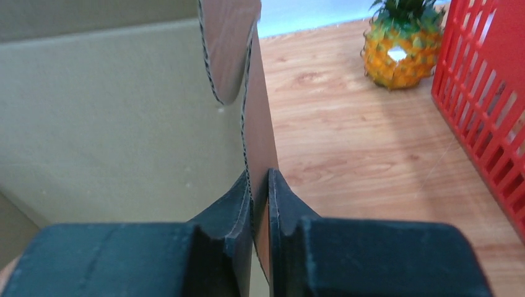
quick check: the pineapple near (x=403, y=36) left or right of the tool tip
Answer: right
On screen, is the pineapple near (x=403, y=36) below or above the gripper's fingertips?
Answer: above
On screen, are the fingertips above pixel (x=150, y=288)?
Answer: yes
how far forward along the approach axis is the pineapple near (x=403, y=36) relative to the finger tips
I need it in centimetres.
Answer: 22.8
